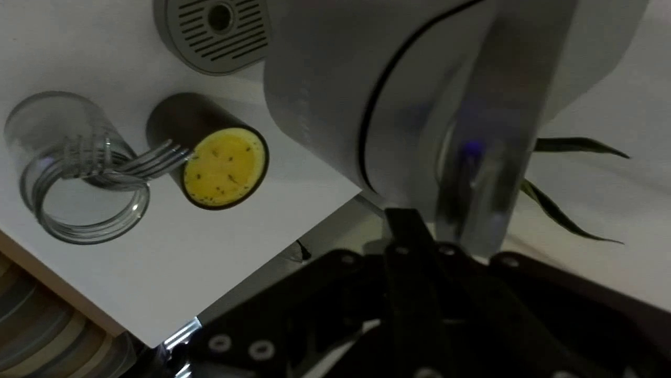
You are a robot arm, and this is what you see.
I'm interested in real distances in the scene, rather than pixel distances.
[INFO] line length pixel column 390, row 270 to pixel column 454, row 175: 5.7 centimeters
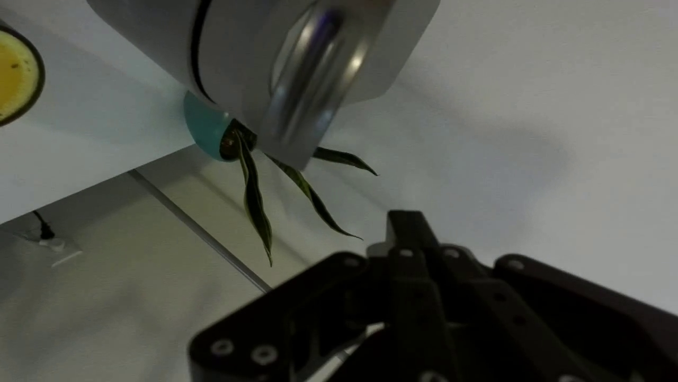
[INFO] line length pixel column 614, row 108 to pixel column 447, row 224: 39.5 centimeters
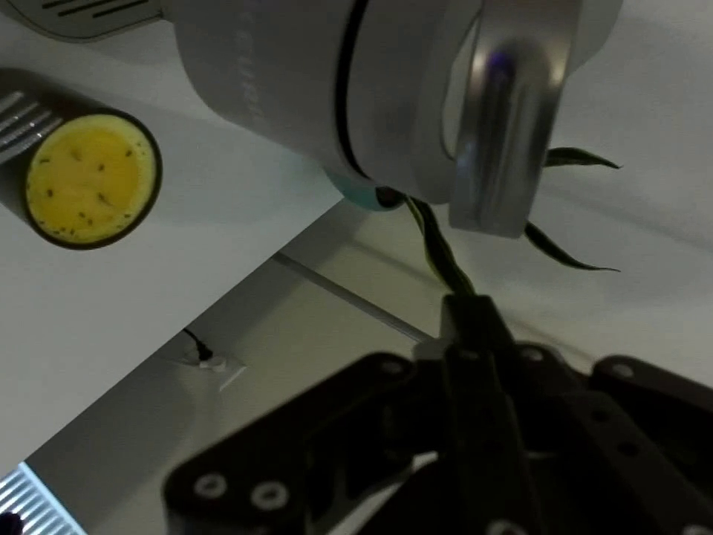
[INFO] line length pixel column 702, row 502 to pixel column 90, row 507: 111.2 centimeters
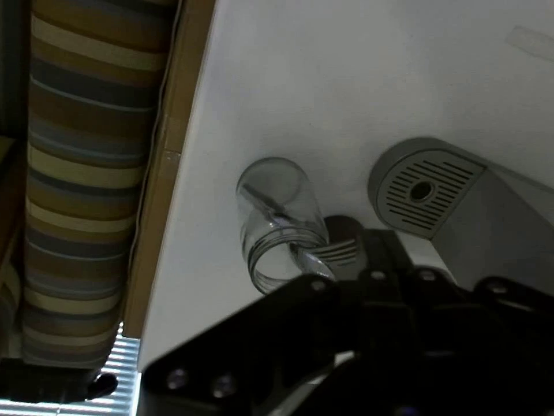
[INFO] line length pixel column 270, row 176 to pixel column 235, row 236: 11.0 centimeters
